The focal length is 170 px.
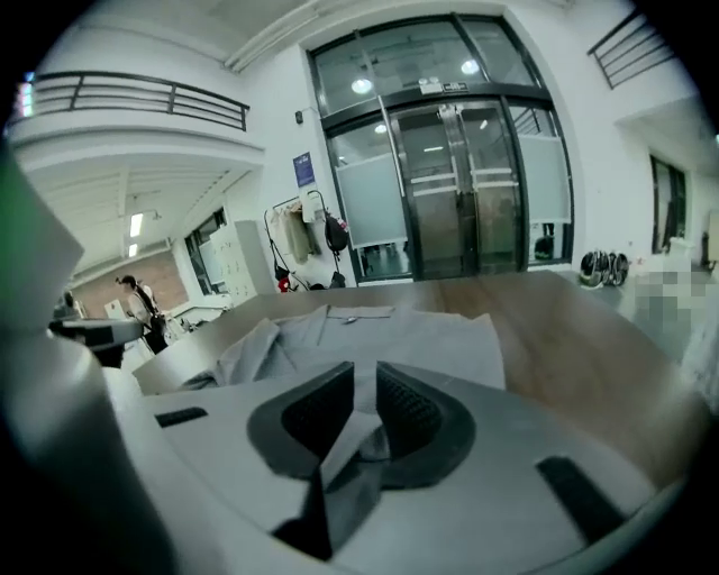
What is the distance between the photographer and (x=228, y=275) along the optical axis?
2.653 meters

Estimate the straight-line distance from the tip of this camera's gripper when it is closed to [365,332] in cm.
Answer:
21.9

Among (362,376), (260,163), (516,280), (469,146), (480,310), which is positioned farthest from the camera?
(260,163)

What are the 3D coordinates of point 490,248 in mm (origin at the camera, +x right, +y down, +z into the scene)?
(1755, -437, 1988)

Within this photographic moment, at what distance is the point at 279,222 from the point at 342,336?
2132mm

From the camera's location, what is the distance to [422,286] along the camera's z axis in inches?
18.52

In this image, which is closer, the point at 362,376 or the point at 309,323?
the point at 362,376

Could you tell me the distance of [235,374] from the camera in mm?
225

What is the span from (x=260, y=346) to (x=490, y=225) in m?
2.626

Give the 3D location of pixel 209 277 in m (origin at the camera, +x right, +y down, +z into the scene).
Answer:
(-4.886, -0.082, 4.331)

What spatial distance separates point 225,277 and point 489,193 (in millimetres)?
4480

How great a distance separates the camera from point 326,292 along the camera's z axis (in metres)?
0.594

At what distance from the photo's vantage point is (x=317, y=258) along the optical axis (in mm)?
2482

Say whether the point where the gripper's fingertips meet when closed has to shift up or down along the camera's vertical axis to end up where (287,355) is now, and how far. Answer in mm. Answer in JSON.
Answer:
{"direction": "down", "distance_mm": 86}

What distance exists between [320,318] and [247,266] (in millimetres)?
2717

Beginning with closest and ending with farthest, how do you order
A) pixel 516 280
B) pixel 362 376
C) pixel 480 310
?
1. pixel 362 376
2. pixel 480 310
3. pixel 516 280

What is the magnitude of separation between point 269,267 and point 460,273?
3.170m

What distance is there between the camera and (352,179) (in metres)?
2.239

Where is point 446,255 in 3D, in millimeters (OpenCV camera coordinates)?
(1182, -353, 2232)

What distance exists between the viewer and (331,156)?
7.124ft

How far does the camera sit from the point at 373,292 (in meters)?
0.507

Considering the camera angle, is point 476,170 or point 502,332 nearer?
point 502,332

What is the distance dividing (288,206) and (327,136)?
1.251 m

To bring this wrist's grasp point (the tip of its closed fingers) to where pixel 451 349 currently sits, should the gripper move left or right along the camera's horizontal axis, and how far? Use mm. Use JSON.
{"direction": "right", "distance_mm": 133}

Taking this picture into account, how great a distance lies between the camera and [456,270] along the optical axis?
2.262 meters

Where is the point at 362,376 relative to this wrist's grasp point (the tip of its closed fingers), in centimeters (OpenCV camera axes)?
(0.7, 7.6, 10.3)
